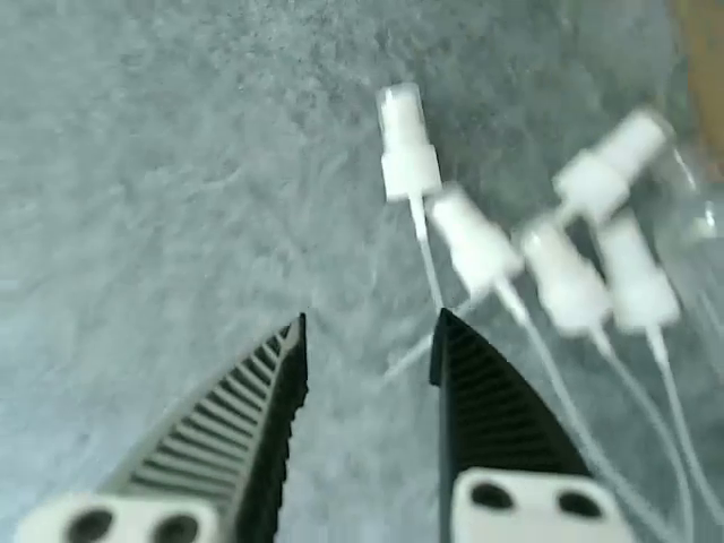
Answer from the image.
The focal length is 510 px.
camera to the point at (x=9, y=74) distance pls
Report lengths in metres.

It's about 0.229 m away.

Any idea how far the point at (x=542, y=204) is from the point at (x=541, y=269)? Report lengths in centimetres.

It's about 3.0 cm.

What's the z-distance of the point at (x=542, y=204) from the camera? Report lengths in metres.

Depth: 0.202 m.

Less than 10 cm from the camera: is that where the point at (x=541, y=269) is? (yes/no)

No.

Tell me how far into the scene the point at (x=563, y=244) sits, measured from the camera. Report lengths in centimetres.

Maybe 19.1 cm.

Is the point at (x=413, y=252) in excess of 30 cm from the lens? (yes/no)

No.

